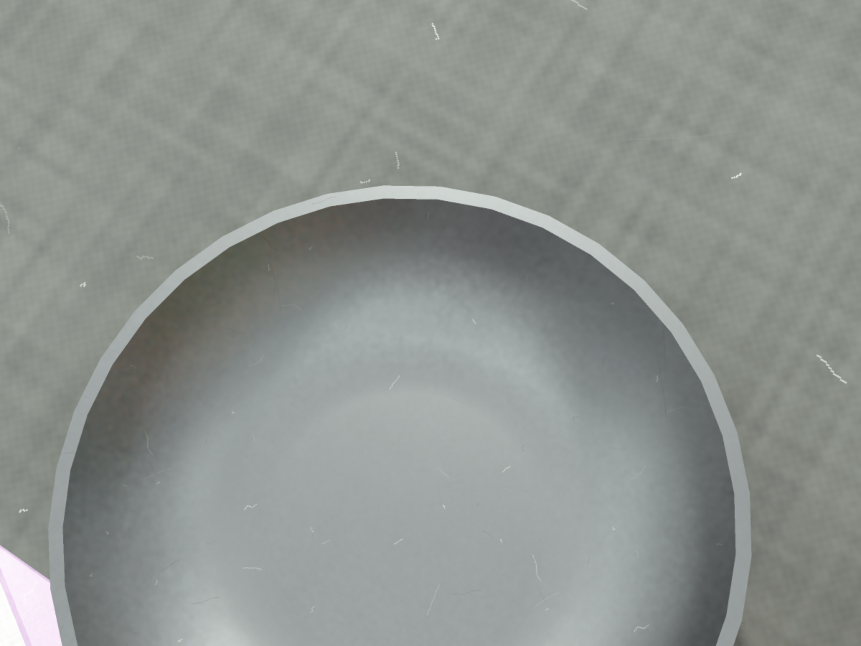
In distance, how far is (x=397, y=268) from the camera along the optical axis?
10.61 inches

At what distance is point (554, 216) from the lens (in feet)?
0.935

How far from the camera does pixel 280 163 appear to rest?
0.964 feet

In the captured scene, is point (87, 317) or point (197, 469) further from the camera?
point (87, 317)

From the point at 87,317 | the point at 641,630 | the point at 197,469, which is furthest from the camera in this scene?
the point at 87,317

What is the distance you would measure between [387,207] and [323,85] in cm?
5.3

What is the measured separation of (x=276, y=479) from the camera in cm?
26.7

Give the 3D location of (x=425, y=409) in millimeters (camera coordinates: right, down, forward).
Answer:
(-1, 19, 270)

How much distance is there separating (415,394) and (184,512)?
0.186 feet

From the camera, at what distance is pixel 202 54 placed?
304mm

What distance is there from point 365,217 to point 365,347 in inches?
1.19

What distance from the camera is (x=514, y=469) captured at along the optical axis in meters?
0.264

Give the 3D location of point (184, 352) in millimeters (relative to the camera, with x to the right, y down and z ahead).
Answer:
(-54, 7, 264)

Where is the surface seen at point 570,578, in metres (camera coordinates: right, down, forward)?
(0.030, 0.054, 0.257)

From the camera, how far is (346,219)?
0.263 m

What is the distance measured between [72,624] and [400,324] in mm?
94

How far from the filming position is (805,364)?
0.271 meters

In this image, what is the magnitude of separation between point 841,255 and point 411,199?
0.329 ft

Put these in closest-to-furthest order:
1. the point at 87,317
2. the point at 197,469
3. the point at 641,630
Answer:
the point at 641,630, the point at 197,469, the point at 87,317

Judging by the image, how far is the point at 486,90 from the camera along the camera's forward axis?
296 millimetres

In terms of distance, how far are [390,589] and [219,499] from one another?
4.3 cm

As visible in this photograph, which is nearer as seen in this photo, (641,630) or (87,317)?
(641,630)
